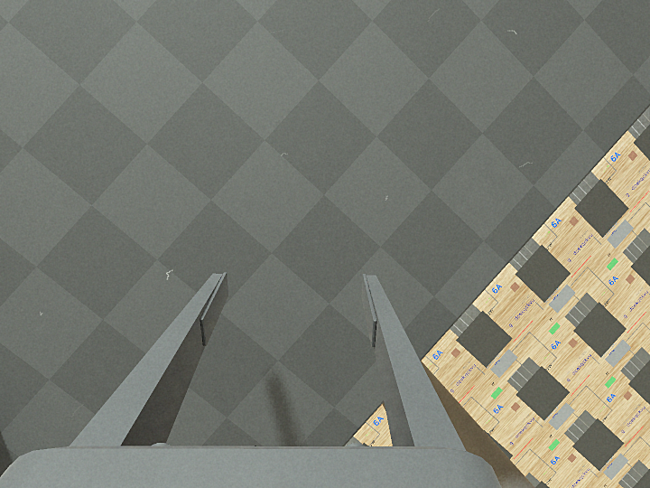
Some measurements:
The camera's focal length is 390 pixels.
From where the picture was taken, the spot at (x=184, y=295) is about 20.2cm away.
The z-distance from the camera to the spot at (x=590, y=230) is 105.7cm.
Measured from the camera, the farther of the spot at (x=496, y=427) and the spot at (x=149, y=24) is the spot at (x=496, y=427).
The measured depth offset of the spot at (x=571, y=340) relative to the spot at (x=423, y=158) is 87.1cm.
